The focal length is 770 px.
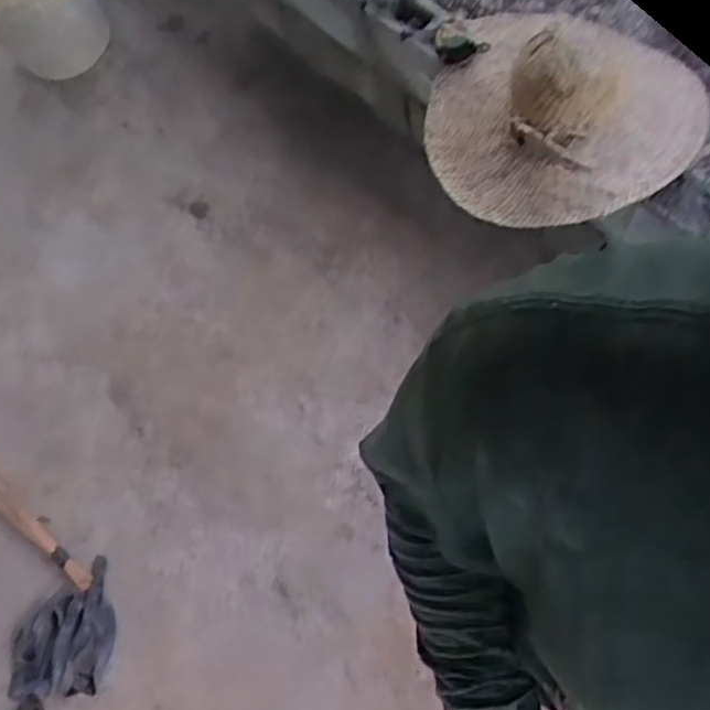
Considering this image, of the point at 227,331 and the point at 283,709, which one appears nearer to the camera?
the point at 283,709

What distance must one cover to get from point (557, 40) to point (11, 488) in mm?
1491

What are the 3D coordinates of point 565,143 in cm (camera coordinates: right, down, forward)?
(35.4, -35.6, 127.8)

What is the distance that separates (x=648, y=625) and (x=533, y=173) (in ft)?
3.852

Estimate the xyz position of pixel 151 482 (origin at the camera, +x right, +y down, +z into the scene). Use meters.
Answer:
(-0.441, 0.276, 1.673)

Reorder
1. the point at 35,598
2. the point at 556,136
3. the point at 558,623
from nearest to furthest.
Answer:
1. the point at 558,623
2. the point at 556,136
3. the point at 35,598

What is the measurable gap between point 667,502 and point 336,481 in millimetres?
1481

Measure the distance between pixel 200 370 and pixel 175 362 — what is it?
0.058 m

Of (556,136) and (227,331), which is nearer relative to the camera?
(556,136)

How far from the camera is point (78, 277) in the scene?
1.889m

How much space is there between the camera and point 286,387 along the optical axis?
174.2cm

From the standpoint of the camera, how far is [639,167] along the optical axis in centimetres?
128.1

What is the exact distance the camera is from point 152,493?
1.674m

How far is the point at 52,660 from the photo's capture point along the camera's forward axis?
1664mm

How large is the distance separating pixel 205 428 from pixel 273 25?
1.142m

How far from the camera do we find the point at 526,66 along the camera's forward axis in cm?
128.1

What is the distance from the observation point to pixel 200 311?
193.8 cm

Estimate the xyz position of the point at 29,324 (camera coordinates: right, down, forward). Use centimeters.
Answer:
(-79.9, -7.5, 188.6)

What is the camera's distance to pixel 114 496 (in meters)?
1.669

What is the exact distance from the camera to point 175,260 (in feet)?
5.744

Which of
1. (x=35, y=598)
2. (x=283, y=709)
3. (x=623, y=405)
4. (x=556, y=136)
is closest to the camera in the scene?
(x=623, y=405)

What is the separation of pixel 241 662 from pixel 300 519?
0.339m

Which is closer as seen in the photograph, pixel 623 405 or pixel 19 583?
pixel 623 405
